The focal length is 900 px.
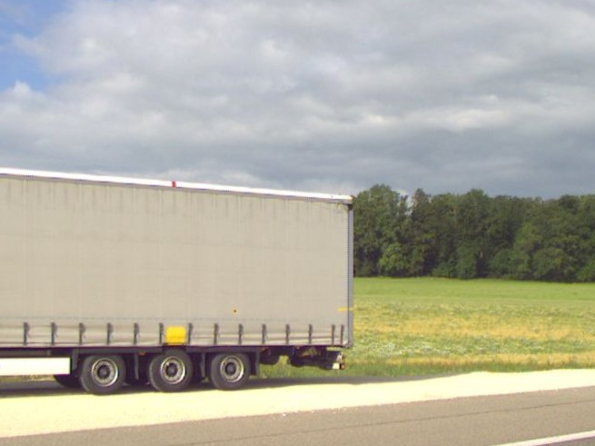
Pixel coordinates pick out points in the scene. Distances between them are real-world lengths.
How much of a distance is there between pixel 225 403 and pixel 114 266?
3.60m

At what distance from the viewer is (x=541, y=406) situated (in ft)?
50.0

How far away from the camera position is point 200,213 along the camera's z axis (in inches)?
709

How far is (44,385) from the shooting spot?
62.6ft

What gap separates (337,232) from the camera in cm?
1959

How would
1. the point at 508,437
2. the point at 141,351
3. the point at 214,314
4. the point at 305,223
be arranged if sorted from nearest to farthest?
1. the point at 508,437
2. the point at 141,351
3. the point at 214,314
4. the point at 305,223

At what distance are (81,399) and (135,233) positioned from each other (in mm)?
3315

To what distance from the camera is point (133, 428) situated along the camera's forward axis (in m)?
11.5

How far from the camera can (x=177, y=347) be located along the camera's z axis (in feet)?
57.7

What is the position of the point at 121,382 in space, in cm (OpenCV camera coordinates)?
(-404, 350, 2021)

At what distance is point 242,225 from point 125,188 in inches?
102

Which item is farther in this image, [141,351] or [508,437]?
[141,351]

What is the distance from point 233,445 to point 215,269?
8.24 m

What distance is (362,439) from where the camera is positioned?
10.8 meters

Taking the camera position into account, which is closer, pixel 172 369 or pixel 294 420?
pixel 294 420

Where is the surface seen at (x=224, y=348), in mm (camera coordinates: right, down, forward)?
(-1489, 2447, 18201)

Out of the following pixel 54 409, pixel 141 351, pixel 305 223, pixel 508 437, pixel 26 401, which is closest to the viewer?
pixel 508 437

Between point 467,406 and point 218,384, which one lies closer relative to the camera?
point 467,406

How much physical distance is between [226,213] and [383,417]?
6494 mm

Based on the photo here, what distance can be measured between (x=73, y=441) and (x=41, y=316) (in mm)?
6284

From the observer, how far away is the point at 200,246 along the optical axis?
1793 cm

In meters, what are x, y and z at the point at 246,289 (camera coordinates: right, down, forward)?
(-1.05, 1.31, 18.40)

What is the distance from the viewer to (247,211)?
18580 millimetres
